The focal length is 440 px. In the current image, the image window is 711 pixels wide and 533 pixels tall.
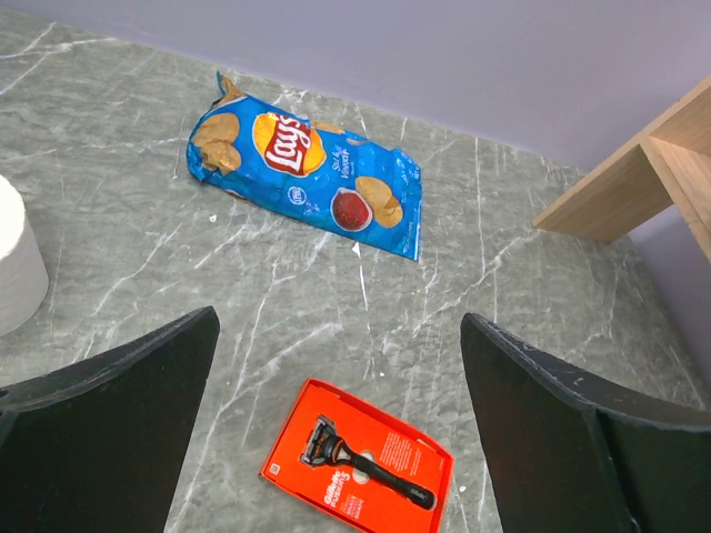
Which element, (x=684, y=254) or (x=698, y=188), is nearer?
(x=698, y=188)

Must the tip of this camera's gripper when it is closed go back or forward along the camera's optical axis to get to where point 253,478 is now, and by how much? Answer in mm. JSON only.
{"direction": "forward", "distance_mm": 228}

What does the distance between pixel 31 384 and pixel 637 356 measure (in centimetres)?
77.8

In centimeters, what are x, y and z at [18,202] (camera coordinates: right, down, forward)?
(-24.6, -4.9, 31.5)

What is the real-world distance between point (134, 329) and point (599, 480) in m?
0.413

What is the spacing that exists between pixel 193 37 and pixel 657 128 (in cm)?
62.6

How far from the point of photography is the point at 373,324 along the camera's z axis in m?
0.506

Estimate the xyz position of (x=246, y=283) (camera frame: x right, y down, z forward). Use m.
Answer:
(-0.116, 0.015, 0.468)

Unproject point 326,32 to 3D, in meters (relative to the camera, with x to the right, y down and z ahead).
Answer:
(-0.039, -0.333, 0.608)

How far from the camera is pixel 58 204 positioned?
16.92 inches

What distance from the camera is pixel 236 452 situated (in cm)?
38.3

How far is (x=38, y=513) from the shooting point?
70mm

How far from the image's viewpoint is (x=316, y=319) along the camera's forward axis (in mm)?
480

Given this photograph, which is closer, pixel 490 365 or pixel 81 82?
pixel 490 365

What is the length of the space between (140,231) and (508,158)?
64.3 centimetres

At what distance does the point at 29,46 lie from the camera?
511mm

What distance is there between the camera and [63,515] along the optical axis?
0.245ft

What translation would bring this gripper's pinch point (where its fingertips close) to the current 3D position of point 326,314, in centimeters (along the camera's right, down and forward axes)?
(-2.5, 3.3, 33.8)

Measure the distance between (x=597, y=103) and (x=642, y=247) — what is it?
0.952 ft

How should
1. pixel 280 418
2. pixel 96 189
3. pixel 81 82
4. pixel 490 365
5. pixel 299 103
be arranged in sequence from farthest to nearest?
pixel 299 103
pixel 81 82
pixel 96 189
pixel 280 418
pixel 490 365

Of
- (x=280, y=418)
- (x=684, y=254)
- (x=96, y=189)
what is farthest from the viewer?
(x=684, y=254)

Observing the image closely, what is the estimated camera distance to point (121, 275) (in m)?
0.419

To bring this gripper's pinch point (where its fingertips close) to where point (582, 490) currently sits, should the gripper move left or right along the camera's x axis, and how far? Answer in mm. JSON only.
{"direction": "right", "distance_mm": 43}

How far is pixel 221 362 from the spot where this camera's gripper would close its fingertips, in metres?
0.302

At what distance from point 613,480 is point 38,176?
533 mm

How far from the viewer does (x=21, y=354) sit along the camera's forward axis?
14.00 inches

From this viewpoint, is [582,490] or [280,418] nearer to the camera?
[582,490]
